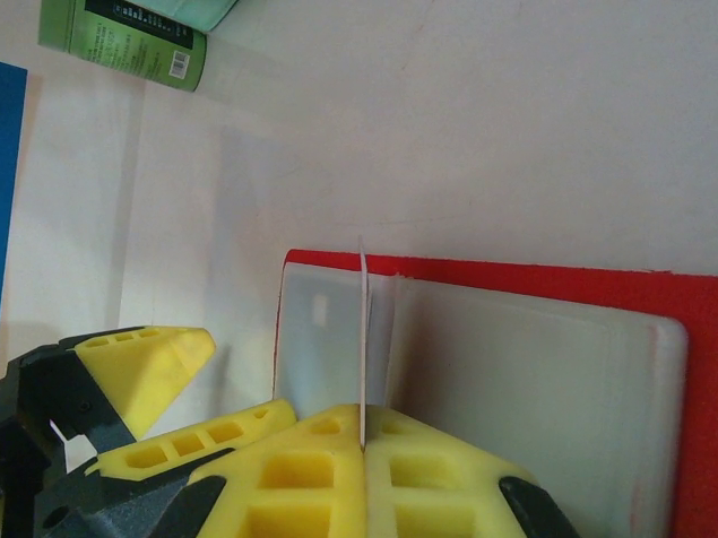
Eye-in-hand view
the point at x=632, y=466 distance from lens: 71 millimetres
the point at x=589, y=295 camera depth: 84 millimetres
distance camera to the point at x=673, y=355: 69 millimetres
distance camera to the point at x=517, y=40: 109 millimetres
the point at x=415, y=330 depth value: 120 millimetres
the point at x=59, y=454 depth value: 180 millimetres
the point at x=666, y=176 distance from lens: 80 millimetres
